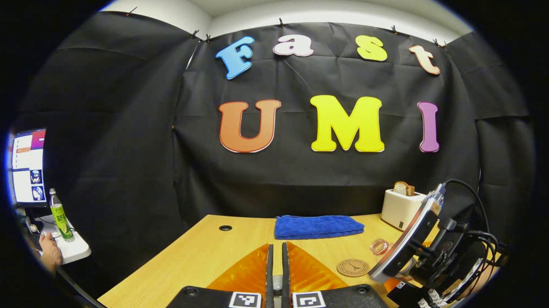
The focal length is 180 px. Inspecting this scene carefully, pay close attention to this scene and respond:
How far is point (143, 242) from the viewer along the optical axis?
55.7 cm

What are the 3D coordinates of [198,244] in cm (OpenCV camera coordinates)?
(-25.1, 32.1, 46.4)

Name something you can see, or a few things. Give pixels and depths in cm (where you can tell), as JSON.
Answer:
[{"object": "green bottle", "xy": [59, 220]}, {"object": "round coaster", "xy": [353, 268], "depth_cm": 32.1}, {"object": "small clear ring", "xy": [379, 246]}, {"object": "folded blue cloth", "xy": [318, 227], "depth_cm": 56.9}, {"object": "wooden desk", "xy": [192, 257], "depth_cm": 37.7}, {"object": "white toaster", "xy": [401, 208], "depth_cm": 50.8}]

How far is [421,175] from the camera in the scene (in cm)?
63.8

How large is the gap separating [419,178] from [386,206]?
265 mm

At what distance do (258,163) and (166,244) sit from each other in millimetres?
669

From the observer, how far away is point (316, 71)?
801 mm

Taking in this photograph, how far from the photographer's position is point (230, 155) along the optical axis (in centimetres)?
80.0

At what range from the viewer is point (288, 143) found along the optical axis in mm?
771

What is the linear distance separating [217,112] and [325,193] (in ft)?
2.242

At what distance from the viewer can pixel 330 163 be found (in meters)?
0.726

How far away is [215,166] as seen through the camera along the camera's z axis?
0.793m

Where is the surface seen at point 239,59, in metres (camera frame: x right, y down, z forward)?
(-0.206, -0.641, 0.898)

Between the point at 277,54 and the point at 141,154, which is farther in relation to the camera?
the point at 277,54

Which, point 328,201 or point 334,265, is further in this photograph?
point 328,201

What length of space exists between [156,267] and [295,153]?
0.699 meters

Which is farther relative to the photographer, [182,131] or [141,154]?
[182,131]

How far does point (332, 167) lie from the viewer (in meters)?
0.721
